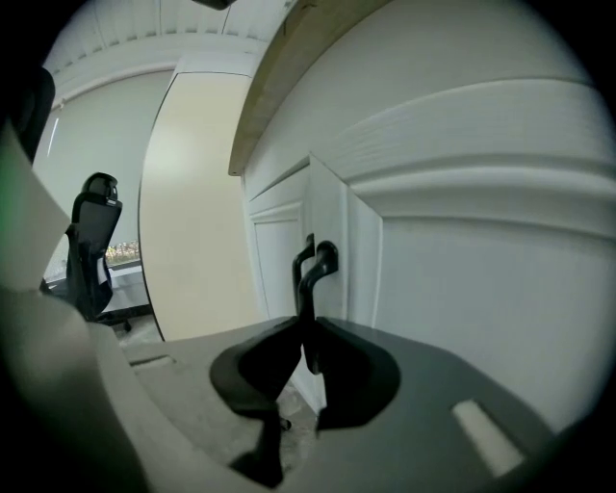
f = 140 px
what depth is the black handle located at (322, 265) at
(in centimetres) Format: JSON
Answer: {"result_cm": 9.2}
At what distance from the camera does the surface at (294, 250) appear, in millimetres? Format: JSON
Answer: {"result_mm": 150}
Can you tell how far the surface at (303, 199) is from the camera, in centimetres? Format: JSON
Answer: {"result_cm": 12.5}
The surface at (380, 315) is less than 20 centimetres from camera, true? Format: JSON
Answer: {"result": true}
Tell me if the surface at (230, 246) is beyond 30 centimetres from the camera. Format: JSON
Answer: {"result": true}
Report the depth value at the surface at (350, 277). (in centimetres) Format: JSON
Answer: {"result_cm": 8.8}
